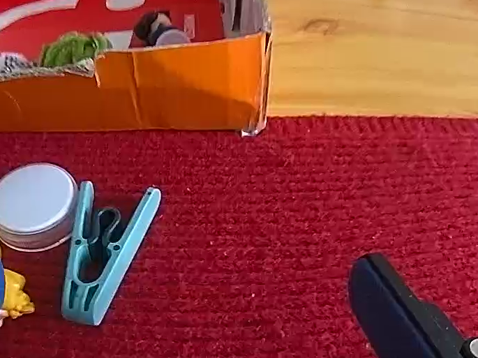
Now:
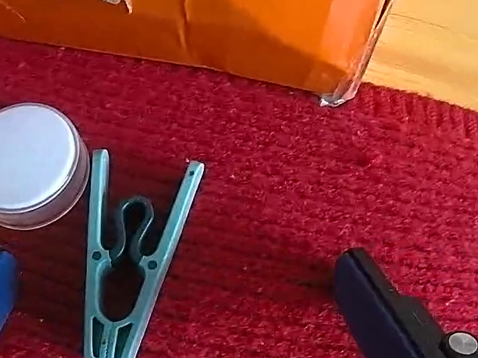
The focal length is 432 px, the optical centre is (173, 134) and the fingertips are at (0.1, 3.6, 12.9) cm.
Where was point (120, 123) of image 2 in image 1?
[99, 171]
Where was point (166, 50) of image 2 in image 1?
[124, 120]
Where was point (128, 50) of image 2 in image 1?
[95, 126]
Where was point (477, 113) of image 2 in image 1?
[367, 116]
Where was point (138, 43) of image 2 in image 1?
[103, 117]
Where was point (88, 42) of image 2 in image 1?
[66, 123]
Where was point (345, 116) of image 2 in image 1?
[261, 139]
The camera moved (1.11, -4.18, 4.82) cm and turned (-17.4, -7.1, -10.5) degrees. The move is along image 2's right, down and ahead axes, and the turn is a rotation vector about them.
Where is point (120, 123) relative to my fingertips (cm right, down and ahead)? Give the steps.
Match in image 1: (99, 171)
Lens distortion: small
Corrected for the turn = (99, 171) rotated by (17.4, 7.1, 10.5) degrees = (159, 30)
Parallax in y = 30 − 123 = -93 px
Pixels from centre = 30 − 134 = -104 px
Depth = (focal length × move down − pixels from centre × move ahead) ÷ parallax = (432 × (-4.18) − (-104) × 4.82) ÷ (-93) = (-1805.76 − (-501.28)) ÷ (-93) = -1304.48 ÷ (-93) = 14.0 cm
Right of the camera = (x − centre x) × depth ÷ focal length = (120 − 173) × 14.0 ÷ 432 = -1.7 cm
Down from the camera = (y − centre y) × depth ÷ focal length = (123 − 134) × 14.0 ÷ 432 = -0.4 cm
From the fingertips = (right, down, depth) − fingertips = (-1.7, -0.4, 14.0) − (0.1, 3.6, 12.9) = (-1.8, -4.0, 1.1) cm
Between the fingers? no
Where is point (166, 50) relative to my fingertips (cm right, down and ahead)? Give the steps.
Match in image 1: (124, 120)
Lens distortion: small
Corrected for the turn = (124, 120) rotated by (17.4, 7.1, 10.5) degrees = (193, -20)
Parallax in y = -20 − 50 = -70 px
Pixels from centre = -20 − 134 = -154 px
Depth = (focal length × move down − pixels from centre × move ahead) ÷ parallax = (432 × (-4.18) − (-154) × 4.82) ÷ (-70) = (-1805.76 − (-742.28)) ÷ (-70) = -1063.48 ÷ (-70) = 15.2 cm
Right of the camera = (x − centre x) × depth ÷ focal length = (166 − 173) × 15.2 ÷ 432 = -0.2 cm
Down from the camera = (y − centre y) × depth ÷ focal length = (50 − 134) × 15.2 ÷ 432 = -3.0 cm
From the fingertips = (right, down, depth) − fingertips = (-0.2, -3.0, 15.2) − (0.1, 3.6, 12.9) = (-0.3, -6.6, 2.3) cm
Between the fingers? no
